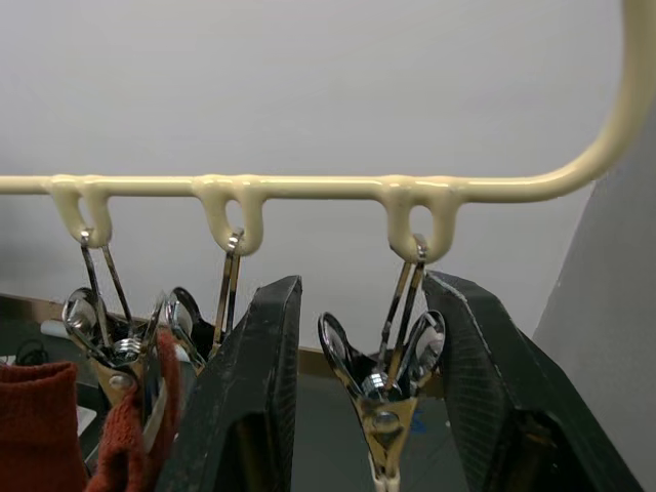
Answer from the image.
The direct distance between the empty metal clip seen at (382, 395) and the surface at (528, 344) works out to 4.1cm.
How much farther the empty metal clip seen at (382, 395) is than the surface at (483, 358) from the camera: 3.1cm.
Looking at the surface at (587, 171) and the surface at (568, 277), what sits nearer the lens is the surface at (587, 171).
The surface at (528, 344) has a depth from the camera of 7.0cm.
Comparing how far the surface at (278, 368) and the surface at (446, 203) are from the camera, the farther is the surface at (446, 203).
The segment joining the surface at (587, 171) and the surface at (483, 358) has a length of 5.3cm.
